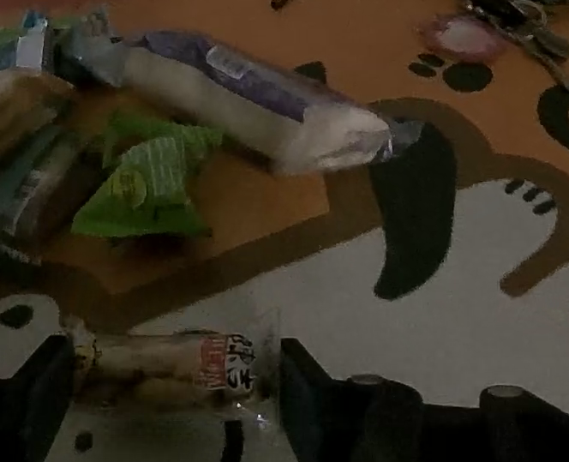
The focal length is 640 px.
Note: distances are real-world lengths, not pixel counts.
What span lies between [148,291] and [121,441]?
54 millimetres

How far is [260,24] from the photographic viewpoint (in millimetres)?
330

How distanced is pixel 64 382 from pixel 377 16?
0.896 ft

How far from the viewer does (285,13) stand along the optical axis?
13.32 inches

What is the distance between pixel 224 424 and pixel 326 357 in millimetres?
35

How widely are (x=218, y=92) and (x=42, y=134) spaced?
0.068 meters

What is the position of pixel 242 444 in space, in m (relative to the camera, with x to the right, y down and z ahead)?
(-0.010, 0.057, 0.164)

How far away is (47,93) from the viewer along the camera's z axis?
0.220 metres

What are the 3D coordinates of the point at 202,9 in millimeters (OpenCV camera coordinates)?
(-44, -127, 350)

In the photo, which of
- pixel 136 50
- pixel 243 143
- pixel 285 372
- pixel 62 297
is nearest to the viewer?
pixel 285 372

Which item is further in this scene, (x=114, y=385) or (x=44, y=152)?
(x=44, y=152)

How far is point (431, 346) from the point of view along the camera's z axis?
0.184 metres

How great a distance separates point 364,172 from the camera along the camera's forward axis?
0.240 m

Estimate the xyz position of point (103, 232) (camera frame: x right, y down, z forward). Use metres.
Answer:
(-0.057, 0.001, 0.198)

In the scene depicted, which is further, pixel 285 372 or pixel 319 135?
pixel 319 135

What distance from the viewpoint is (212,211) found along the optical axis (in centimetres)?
22.9

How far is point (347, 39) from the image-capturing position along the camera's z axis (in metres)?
0.313

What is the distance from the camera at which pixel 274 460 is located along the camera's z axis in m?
0.161

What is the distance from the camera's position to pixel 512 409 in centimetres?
8.9

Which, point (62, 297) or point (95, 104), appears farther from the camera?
point (95, 104)

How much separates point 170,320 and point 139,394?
67 millimetres

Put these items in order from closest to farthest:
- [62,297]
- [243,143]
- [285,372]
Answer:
[285,372] < [62,297] < [243,143]

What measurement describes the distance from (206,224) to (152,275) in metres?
0.025
